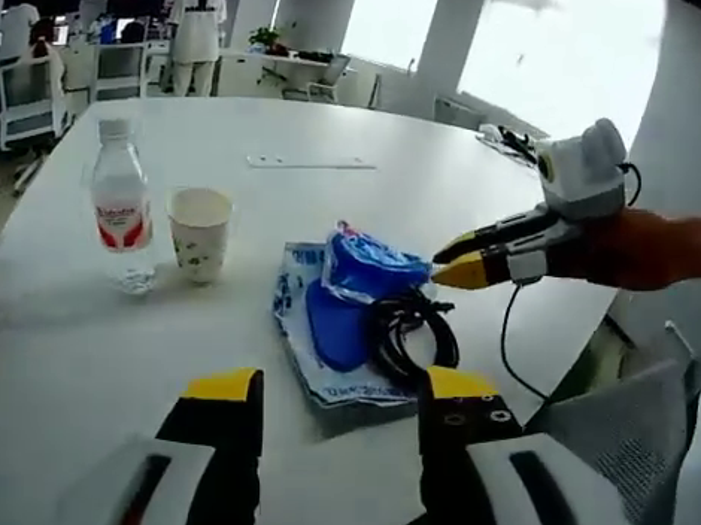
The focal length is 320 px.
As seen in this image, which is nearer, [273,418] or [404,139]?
[273,418]

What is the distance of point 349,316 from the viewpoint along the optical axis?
1.021 feet

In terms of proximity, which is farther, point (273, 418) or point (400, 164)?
point (400, 164)

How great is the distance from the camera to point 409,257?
417 millimetres

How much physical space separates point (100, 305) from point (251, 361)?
168mm

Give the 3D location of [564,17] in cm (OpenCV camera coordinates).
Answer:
(182.8, -196.2, 153.7)

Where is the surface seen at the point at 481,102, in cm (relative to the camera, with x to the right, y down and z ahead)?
(123.2, -145.7, 247.3)

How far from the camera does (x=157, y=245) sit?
33.0 cm

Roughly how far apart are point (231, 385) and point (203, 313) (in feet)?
0.695

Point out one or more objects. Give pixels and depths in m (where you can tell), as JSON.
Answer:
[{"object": "flat blue-and-white packet", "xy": [302, 340], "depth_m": 0.284}, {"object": "coiled black cable", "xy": [409, 333]}, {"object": "water bottle", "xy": [120, 209]}, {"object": "paper cup", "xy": [200, 233], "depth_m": 0.260}, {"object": "large white table", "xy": [346, 184], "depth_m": 0.587}, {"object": "blue tissue pack", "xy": [369, 276], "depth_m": 0.342}]

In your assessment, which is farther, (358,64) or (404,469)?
(358,64)

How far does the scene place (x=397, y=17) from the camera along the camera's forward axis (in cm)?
303.6

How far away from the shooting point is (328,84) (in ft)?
9.888

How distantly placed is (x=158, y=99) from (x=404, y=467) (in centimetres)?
113.8

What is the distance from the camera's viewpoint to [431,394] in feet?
0.308

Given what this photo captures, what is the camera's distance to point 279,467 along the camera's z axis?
194 mm

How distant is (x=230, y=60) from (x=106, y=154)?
3114mm

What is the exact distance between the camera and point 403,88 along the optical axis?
3.173m
